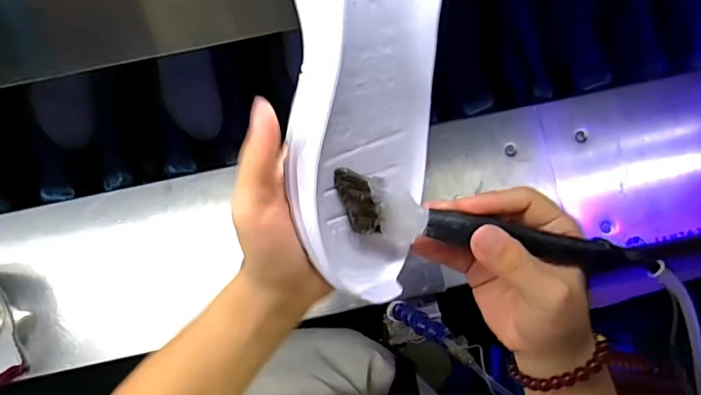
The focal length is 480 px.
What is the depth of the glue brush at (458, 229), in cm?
26.9
